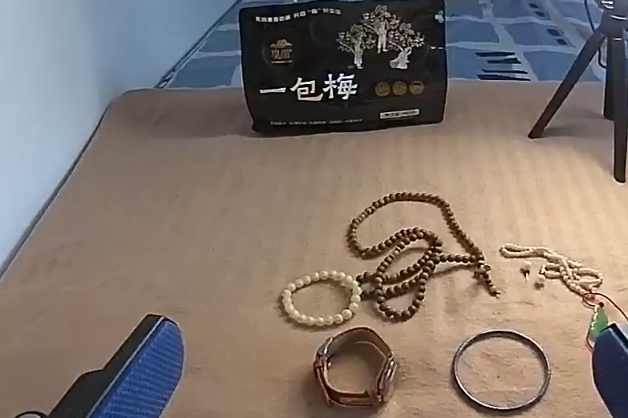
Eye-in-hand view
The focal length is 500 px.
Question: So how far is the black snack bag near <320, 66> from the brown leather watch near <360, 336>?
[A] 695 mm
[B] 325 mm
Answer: B

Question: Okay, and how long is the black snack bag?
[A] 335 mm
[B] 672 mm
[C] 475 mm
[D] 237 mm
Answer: D

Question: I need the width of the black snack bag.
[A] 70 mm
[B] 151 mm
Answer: B

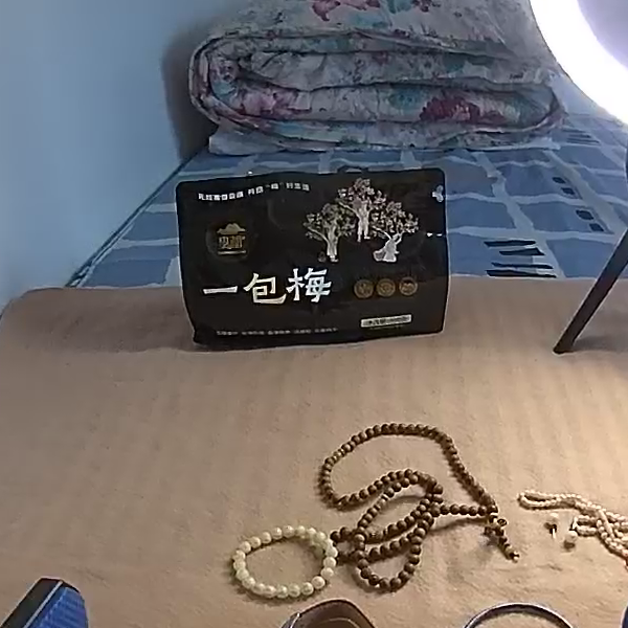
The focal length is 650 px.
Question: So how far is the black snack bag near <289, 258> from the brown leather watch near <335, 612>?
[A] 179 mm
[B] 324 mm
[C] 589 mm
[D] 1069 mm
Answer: B

